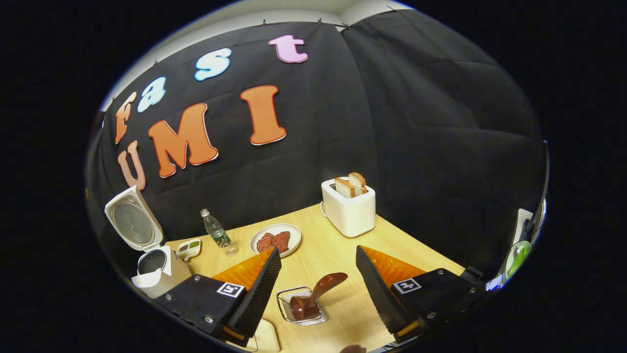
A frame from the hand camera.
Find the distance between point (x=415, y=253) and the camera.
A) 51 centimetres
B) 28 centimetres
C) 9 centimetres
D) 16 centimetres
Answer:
B
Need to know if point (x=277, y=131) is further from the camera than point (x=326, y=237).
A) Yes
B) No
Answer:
A
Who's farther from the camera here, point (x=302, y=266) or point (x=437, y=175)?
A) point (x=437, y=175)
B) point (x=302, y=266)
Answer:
A
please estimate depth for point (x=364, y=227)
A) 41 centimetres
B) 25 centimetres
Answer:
A
